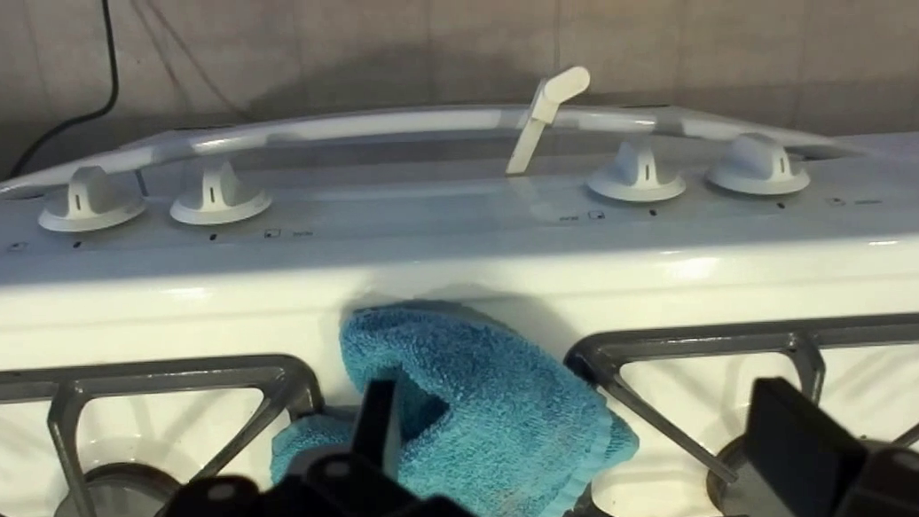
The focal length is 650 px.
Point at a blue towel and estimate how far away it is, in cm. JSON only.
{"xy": [514, 433], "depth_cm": 28.7}
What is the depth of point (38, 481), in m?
0.390
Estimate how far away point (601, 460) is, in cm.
33.4
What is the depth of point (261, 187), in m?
0.398
